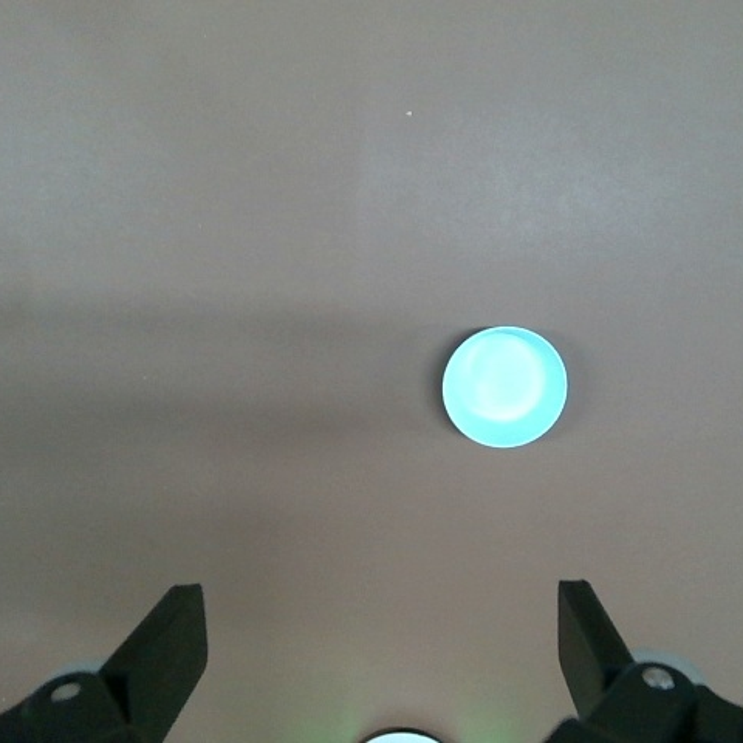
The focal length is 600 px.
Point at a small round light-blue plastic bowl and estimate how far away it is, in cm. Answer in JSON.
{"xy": [505, 387], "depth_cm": 60.9}
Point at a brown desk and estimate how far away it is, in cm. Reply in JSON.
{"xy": [232, 202], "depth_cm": 57.7}
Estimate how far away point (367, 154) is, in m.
0.57
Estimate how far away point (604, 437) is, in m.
0.62
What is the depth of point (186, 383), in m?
0.62
